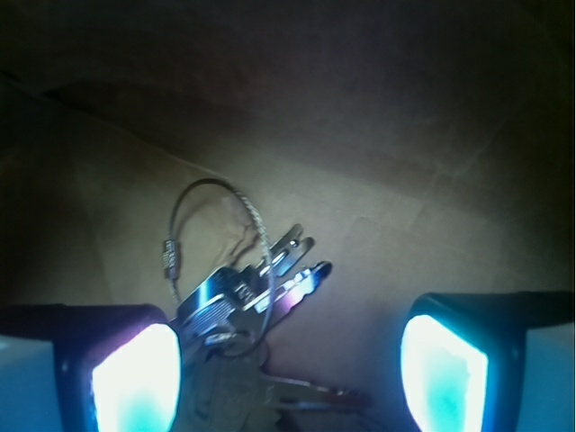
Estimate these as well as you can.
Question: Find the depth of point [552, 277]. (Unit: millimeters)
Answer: 88 mm.

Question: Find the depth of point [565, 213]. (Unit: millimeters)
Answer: 82 mm.

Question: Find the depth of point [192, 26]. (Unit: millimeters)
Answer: 76 mm.

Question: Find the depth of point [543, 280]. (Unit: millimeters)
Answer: 88 mm.

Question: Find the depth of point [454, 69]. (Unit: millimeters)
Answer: 69 mm.

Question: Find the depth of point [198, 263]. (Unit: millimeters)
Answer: 100 mm.

